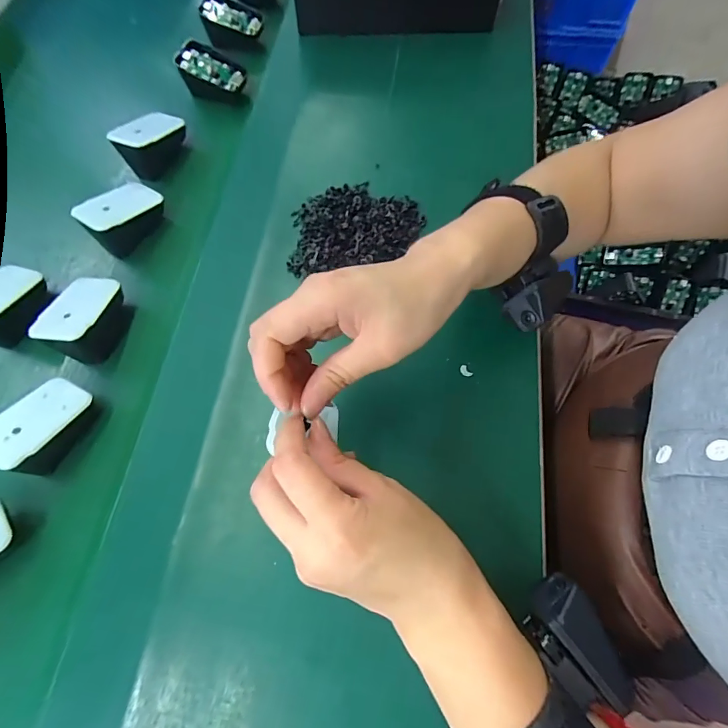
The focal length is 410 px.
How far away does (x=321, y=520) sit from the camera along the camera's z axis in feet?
0.597

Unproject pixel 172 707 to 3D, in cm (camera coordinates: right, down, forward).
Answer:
(-11.4, 20.5, 24.7)

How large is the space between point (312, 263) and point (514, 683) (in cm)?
31.0

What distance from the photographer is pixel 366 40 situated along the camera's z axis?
0.481 metres

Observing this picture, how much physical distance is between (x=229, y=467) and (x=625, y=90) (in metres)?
0.773

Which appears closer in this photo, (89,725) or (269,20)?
(89,725)

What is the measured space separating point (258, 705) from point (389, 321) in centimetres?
24.2

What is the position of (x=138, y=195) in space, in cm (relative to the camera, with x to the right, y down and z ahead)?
(-20.1, -15.0, 36.9)

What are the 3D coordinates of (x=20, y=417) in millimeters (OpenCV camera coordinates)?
(-241, 38, 292)

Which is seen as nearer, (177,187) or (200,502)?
(200,502)

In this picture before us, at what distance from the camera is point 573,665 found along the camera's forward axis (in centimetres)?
21.5

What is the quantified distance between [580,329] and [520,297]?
0.791 feet

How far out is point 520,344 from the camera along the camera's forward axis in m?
0.321

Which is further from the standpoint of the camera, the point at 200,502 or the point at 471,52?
the point at 471,52

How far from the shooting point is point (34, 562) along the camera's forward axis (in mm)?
286

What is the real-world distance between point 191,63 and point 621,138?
0.417 m

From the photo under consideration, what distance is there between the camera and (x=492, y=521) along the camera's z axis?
29.4cm

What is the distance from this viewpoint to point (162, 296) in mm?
383

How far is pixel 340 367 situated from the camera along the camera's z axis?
22.8cm

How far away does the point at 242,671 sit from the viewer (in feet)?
0.847

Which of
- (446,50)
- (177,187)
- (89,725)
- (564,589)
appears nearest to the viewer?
(564,589)

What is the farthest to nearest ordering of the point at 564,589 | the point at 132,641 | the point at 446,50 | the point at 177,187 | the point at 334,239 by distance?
the point at 446,50 → the point at 177,187 → the point at 334,239 → the point at 132,641 → the point at 564,589

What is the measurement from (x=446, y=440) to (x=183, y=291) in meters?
0.276
